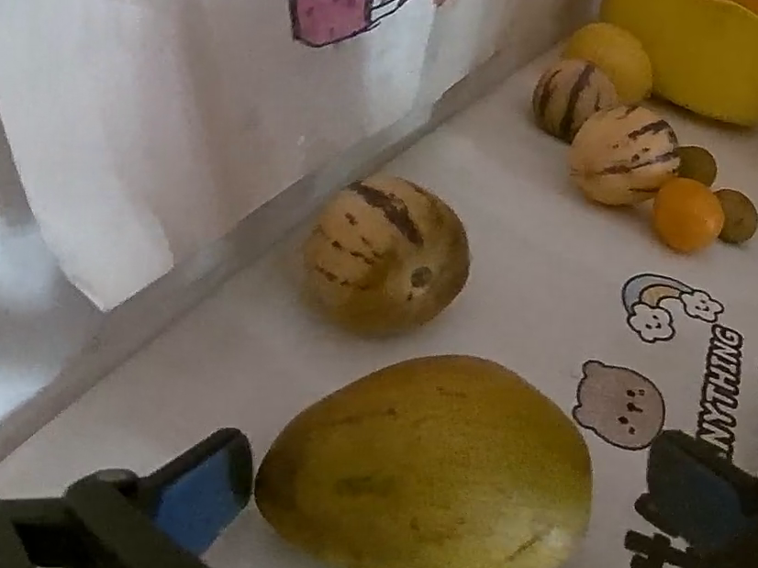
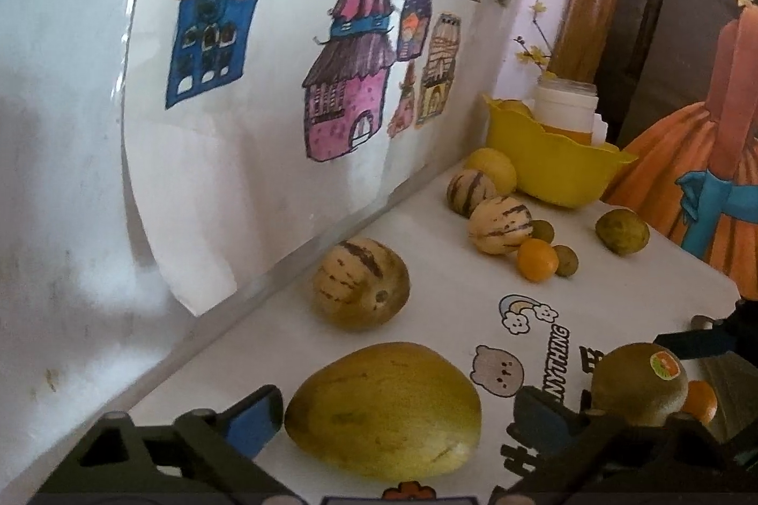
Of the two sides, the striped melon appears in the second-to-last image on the right.
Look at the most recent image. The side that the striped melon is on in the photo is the right.
